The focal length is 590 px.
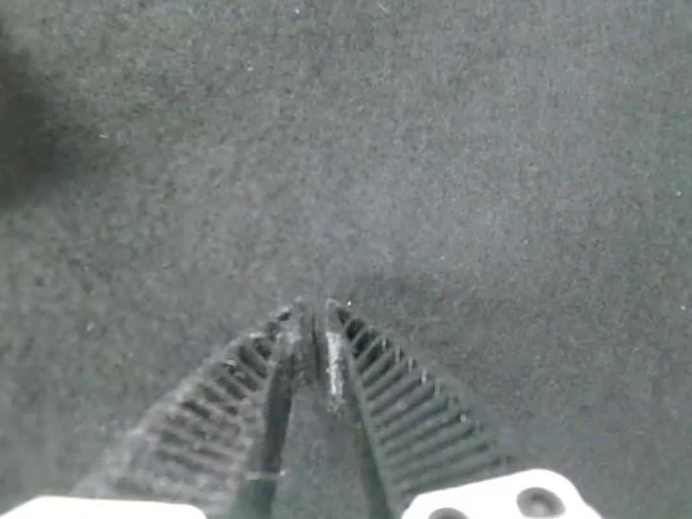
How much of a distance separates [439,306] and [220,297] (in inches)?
2.05

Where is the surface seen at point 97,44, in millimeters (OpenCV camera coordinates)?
(-57, -50, 136)

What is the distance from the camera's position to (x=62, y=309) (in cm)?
13.7

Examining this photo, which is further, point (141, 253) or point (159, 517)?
point (141, 253)

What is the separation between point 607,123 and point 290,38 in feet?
0.264

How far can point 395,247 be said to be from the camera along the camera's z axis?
141 millimetres

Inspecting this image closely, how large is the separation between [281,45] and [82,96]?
0.155 feet

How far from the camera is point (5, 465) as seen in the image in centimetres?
13.6

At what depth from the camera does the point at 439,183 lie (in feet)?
0.464

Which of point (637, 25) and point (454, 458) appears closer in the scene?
point (454, 458)

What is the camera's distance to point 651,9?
0.474ft

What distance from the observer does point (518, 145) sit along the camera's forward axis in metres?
0.143

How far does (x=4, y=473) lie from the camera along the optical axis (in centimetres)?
13.6

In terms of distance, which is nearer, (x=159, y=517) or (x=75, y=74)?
(x=159, y=517)

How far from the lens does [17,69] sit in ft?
0.444

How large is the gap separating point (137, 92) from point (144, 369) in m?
0.064

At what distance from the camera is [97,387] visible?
13.7 cm

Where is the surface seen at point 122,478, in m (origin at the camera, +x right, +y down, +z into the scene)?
(-0.032, 0.031, 0.086)

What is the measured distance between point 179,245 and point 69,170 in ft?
0.099

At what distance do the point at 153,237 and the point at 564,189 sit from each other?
0.100 m

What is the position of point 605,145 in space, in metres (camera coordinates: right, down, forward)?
(0.065, -0.028, 0.144)
